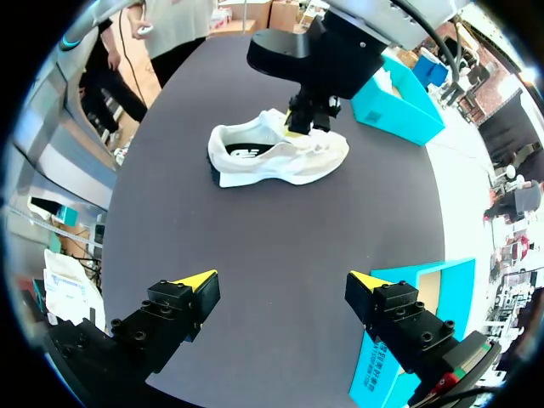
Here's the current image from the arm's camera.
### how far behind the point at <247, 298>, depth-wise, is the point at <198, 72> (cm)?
14.1

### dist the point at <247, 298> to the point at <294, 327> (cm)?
10.9

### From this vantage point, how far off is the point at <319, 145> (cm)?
31.1

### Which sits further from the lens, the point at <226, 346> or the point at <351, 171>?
point at <351, 171>

